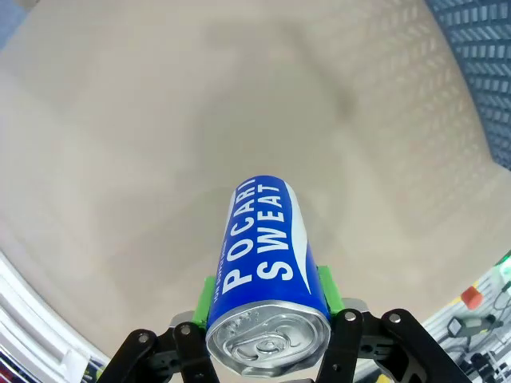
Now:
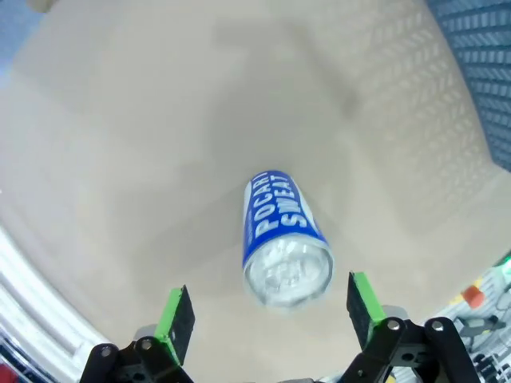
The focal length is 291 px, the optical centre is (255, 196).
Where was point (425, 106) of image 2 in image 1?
[422, 103]
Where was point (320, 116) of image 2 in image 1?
[313, 114]
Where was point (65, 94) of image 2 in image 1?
[48, 95]
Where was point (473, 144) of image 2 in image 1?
[471, 143]
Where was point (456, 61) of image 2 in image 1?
[454, 56]
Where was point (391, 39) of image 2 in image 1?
[387, 33]
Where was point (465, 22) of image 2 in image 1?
[463, 16]
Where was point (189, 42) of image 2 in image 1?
[174, 38]
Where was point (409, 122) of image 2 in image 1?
[407, 120]
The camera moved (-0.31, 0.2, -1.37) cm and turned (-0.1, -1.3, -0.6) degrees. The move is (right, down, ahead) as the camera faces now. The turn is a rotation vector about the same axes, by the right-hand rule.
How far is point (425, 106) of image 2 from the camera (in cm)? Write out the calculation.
In image 1: (422, 103)
Lens distortion: too large to triangulate
Depth ≈ 24.5 cm
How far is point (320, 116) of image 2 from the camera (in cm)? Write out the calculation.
In image 1: (313, 114)
Lens distortion: small
With the camera's turn undone = (313, 114) rotated by (0.1, 1.3, 0.6) degrees = (321, 114)
Disparity in y = 114 - 116 = -2 px, too small to triangulate
Depth ≈ 24.9 cm
